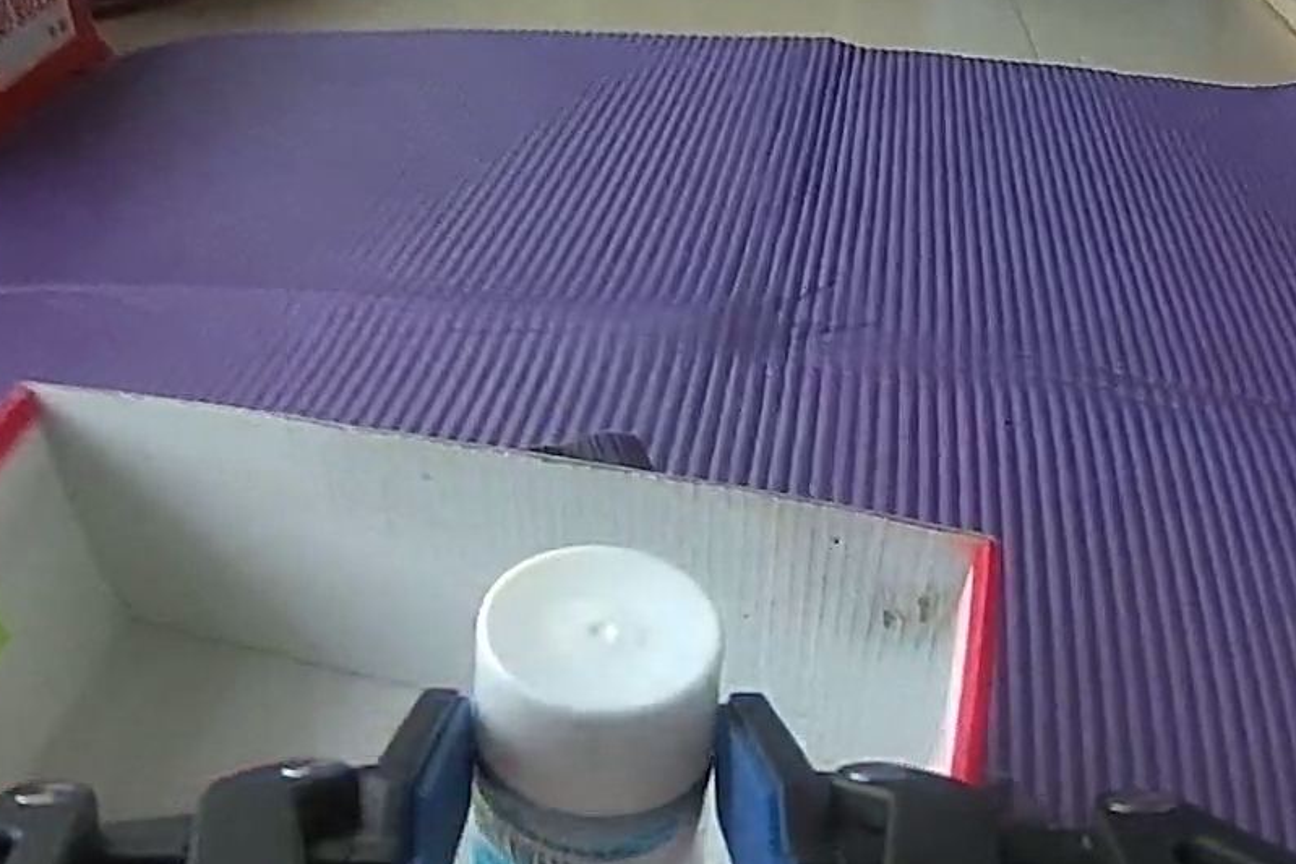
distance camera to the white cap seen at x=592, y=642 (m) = 0.13
